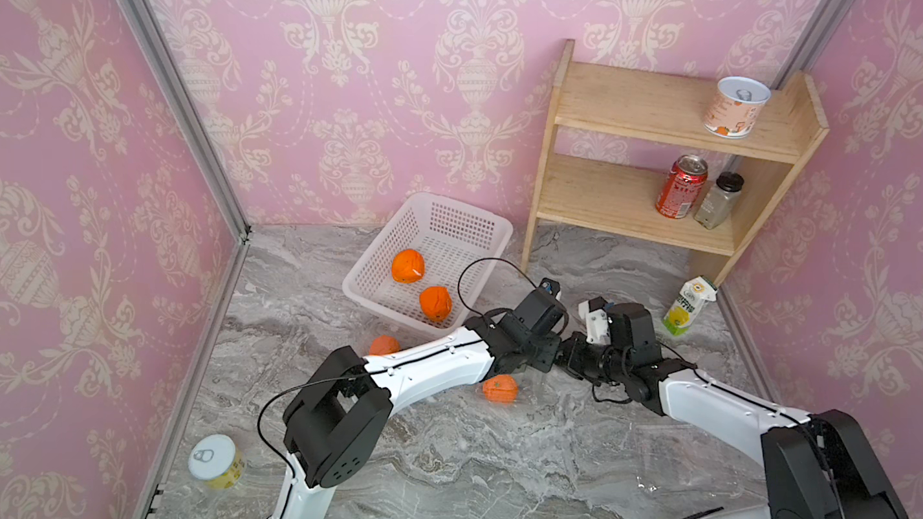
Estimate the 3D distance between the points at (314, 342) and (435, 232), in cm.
39.1
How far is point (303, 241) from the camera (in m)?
1.207
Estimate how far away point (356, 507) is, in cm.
81.7
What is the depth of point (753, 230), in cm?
84.6
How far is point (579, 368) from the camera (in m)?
0.810
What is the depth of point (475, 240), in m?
1.157
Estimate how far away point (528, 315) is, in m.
0.691
